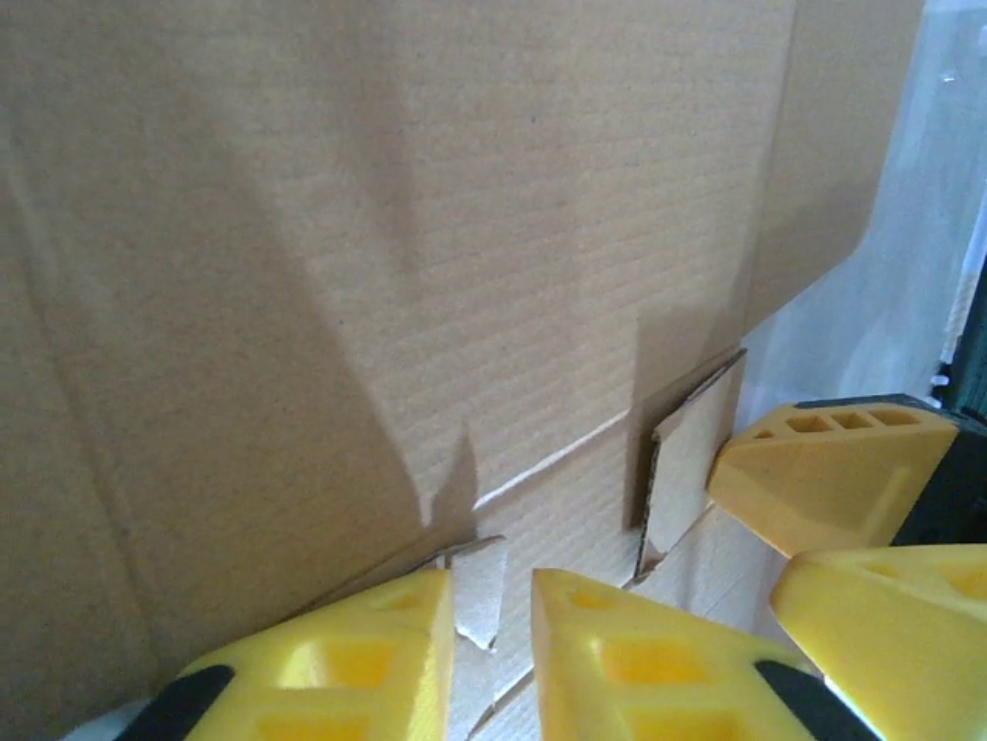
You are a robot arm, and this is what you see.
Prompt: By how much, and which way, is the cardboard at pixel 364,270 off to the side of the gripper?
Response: 14 millimeters to the left

